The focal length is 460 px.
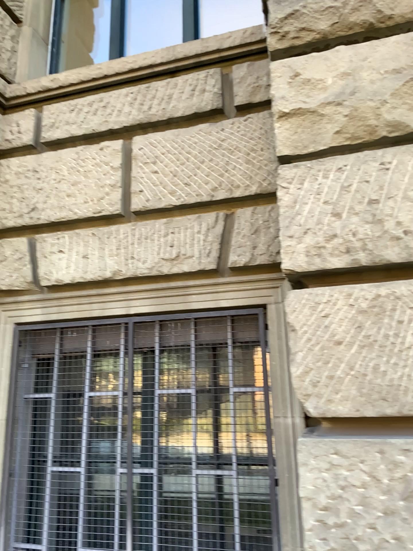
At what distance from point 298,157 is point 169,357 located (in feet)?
3.82

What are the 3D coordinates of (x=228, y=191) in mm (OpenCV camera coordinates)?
(111, -386, 2252)

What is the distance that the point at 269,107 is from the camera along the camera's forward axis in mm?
2348

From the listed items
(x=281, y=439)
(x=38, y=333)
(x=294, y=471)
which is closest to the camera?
(x=294, y=471)

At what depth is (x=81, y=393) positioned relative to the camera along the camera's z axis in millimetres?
2344

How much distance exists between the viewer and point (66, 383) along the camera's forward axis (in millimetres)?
2408

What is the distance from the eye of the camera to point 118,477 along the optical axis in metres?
2.18

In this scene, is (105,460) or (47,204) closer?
(105,460)

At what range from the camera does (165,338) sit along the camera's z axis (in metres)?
2.36

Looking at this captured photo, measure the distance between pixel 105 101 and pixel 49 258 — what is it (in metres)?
0.96

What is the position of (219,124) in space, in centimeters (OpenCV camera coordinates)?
(7, -75, 237)

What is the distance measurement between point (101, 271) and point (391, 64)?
1.60m

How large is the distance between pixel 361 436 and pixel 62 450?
5.10 ft

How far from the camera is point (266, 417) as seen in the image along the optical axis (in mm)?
2033

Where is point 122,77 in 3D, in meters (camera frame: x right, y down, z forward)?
(-0.48, -1.10, 2.62)

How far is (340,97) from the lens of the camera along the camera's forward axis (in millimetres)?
1803

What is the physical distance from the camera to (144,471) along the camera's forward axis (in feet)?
7.23

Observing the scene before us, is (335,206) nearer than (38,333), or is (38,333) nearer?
(335,206)

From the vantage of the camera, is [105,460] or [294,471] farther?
[105,460]

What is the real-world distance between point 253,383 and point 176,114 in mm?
1456

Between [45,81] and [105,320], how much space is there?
5.02ft

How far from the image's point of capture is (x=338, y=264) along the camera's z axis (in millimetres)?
1633

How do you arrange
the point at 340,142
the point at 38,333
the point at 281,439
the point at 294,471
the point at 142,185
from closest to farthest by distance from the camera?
the point at 294,471, the point at 340,142, the point at 281,439, the point at 142,185, the point at 38,333
